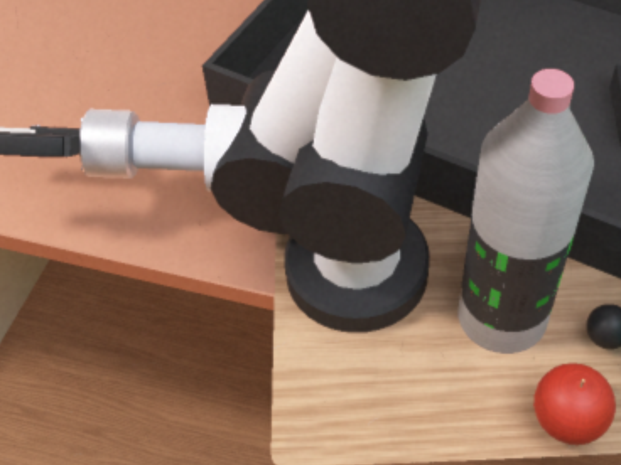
Between the bottle near <523, 218> and the ball near <610, 326>, how far is it (inches)?
=> 7.8 inches
Which object, the ball near <610, 326> or the bottle near <523, 218>, has more distance to the camera?
=> the ball
Which sits in front relative to the camera, the spot at pixel <449, 132> or the spot at pixel <154, 160>?
=> the spot at pixel <154, 160>
From the viewpoint of this shot, is the spot at pixel <498, 14> under 100 inches away?
=> yes
distance camera the spot at pixel <486, 81>
Report lengths in inches.
=> 42.7 inches
Distance from the spot at pixel <407, 251> to the spot at pixel <486, 81> (inches)?
=> 11.6 inches
how far away is the spot at pixel <407, 251> from the camera in this shot
Report lengths in inches.
=> 35.4 inches
